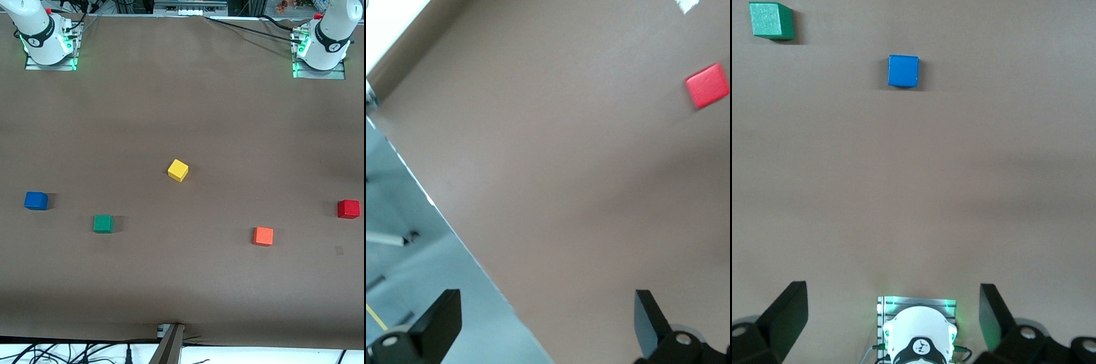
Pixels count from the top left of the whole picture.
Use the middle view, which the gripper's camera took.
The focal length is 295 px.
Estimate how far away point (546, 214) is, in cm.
64.4
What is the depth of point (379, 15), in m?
0.529
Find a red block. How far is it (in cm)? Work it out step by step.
Location: (707, 85)
Edges: (700, 70), (715, 100)
Apparent size = sqrt((715 - 700)**2 + (100 - 70)**2) = 34 px
Real size ~ 5.0 cm
Depth = focal length * real size / apparent size = 295 * 5.0 / 34 = 43.4 cm
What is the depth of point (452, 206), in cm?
70.8
